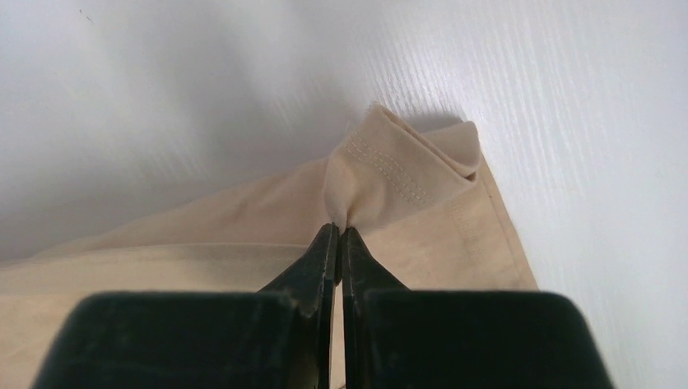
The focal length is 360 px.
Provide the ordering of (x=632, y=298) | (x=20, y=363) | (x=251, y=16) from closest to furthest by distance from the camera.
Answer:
(x=251, y=16) < (x=20, y=363) < (x=632, y=298)

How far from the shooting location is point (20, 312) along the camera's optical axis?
21.4 cm

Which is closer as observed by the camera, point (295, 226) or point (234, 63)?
point (234, 63)

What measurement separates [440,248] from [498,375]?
0.198 metres

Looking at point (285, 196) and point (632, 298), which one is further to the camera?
point (632, 298)

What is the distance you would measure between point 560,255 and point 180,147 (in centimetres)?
24.5

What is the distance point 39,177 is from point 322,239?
17.5 centimetres

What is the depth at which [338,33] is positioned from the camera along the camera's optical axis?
0.184 m

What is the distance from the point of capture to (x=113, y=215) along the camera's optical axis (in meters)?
0.203

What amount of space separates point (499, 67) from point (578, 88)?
0.050 m

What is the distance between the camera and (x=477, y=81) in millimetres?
196

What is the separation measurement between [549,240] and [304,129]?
17.2 cm

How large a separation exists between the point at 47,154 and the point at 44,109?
0.024 m

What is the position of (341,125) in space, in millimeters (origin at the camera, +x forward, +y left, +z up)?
(198, 2, 38)

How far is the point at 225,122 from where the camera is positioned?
0.193 metres

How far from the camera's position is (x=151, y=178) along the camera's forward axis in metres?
0.199

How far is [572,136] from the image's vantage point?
0.686ft

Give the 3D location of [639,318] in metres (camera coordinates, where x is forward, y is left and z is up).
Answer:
(0.254, -0.215, -0.090)

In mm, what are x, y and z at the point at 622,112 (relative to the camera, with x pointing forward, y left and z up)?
(207, -165, 49)

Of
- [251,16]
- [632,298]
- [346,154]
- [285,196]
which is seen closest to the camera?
[346,154]

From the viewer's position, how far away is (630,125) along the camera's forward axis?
0.687 ft

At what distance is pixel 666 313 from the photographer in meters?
0.254
